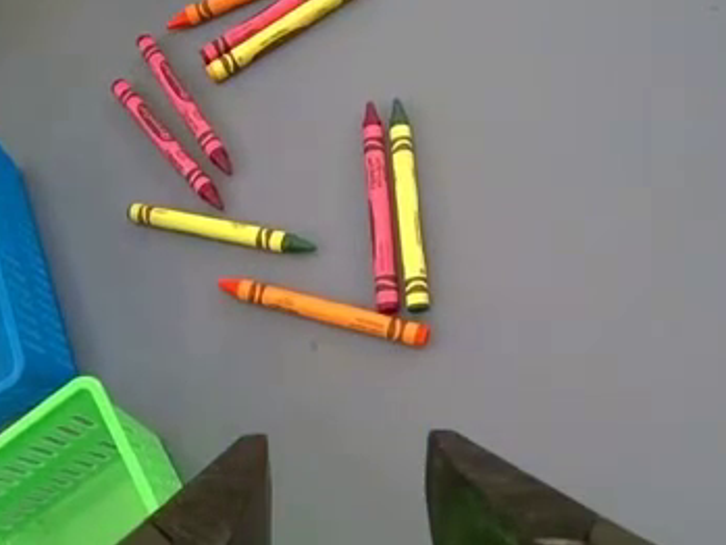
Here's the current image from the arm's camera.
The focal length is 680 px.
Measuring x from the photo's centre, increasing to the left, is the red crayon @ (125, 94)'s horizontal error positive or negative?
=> positive
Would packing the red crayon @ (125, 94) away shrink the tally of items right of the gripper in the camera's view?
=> no
